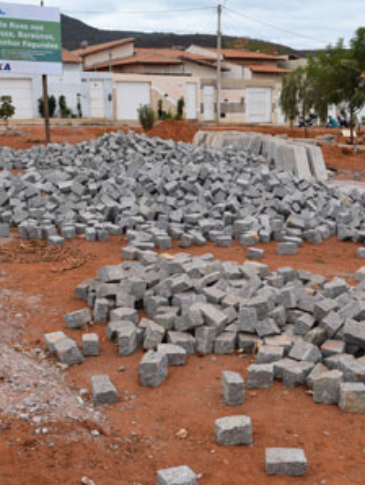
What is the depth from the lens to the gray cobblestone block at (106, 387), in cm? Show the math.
Edges: (104, 374), (104, 404)
Physical span parallel to the image plane ≈ 21.0 cm
Span in pixels = 404 - 374 = 30 px
Focal length ≈ 630 px
Depth = focal length * physical span / span in pixels = 630 * 21.0 / 30 = 441.0 cm
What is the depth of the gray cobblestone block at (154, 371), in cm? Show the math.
Edges: (153, 350), (153, 387)
Physical span parallel to the image plane ≈ 28.1 cm
Span in pixels = 387 - 350 = 37 px
Depth = focal length * physical span / span in pixels = 630 * 28.1 / 37 = 478.5 cm
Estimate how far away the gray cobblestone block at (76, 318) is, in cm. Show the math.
Edges: (63, 318), (91, 318)
Physical span parallel to the image plane ≈ 25.2 cm
Span in pixels = 91 - 63 = 28 px
Depth = focal length * physical span / span in pixels = 630 * 25.2 / 28 = 567.0 cm
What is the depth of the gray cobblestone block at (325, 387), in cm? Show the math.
Edges: (328, 370), (328, 404)
Physical span parallel to the image plane ≈ 24.0 cm
Span in pixels = 404 - 370 = 34 px
Depth = focal length * physical span / span in pixels = 630 * 24.0 / 34 = 444.7 cm
